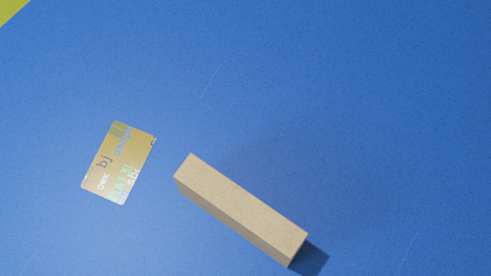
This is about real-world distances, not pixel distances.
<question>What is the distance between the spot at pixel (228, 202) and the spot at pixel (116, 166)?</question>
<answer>0.162 m</answer>
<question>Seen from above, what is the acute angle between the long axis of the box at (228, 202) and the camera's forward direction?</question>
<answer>54 degrees</answer>
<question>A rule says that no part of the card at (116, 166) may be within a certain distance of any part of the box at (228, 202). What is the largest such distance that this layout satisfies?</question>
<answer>0.053 m</answer>
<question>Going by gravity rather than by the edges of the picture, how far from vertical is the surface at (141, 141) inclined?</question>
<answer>90 degrees</answer>
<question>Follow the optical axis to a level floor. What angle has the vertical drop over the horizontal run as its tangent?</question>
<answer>73 degrees</answer>
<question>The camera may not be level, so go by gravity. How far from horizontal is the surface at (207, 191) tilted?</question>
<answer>0 degrees</answer>
